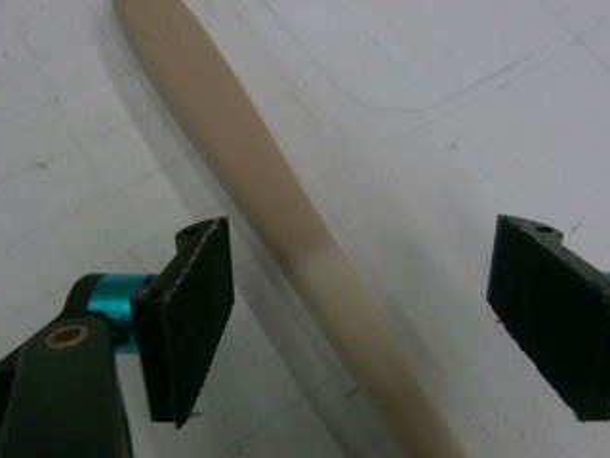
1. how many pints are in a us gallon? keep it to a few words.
eight pints
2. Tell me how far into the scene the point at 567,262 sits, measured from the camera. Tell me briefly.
Close to 7.1cm.
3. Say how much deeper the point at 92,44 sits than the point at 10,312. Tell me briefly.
By about 3.1cm.
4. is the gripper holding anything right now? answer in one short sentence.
no, its jaws are open and not gripping anything.
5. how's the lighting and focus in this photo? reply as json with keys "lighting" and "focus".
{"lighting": "dim", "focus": "slightly soft"}
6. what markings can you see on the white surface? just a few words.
faint grid lines and small dark specks
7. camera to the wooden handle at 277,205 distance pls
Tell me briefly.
Around 12.1cm.
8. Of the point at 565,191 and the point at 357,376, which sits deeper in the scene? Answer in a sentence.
The farther one is the point at 565,191.
